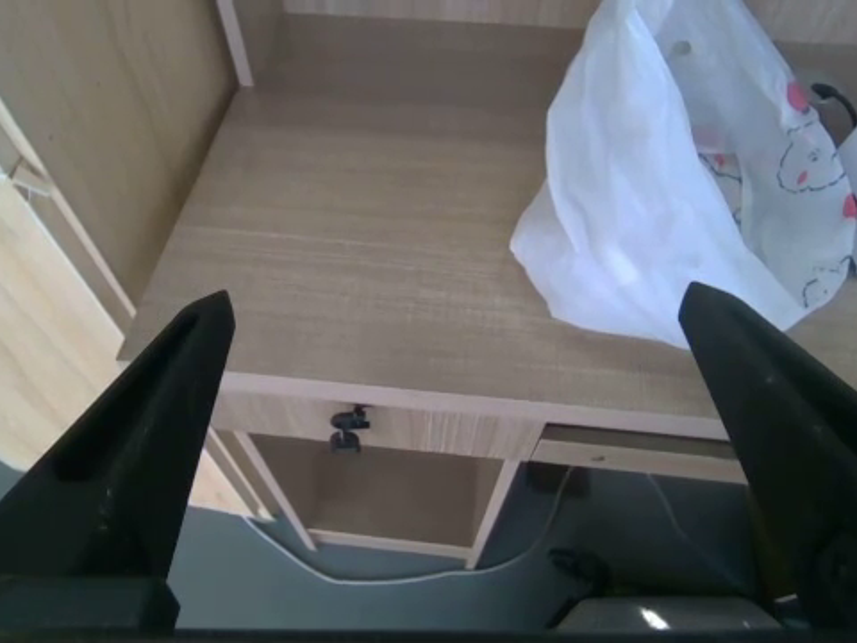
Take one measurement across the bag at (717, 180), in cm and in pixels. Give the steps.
True span ≈ 22.3 cm
Endpoints: (546, 131), (856, 221)
Apparent span = √((856 − 546)² + (221 − 131)²) = 323 px
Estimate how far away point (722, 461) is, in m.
0.478
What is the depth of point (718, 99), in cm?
50.9
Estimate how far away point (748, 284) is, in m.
0.353
